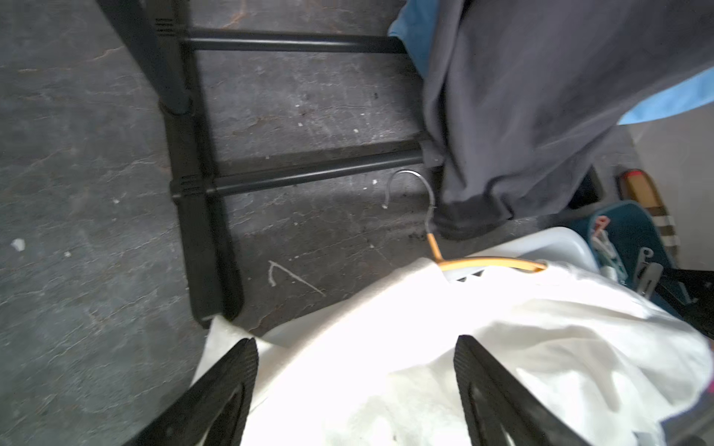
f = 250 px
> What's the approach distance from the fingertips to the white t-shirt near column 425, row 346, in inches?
The approach depth from the fingertips to the white t-shirt near column 425, row 346 is about 2.7 inches.
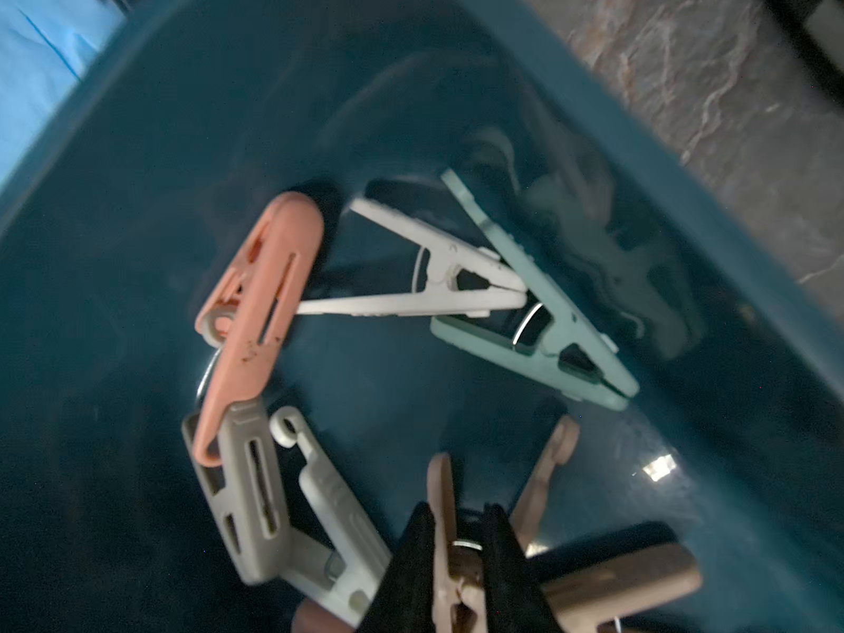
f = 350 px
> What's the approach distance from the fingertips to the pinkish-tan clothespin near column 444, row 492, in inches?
The approach depth from the fingertips to the pinkish-tan clothespin near column 444, row 492 is about 0.5 inches.
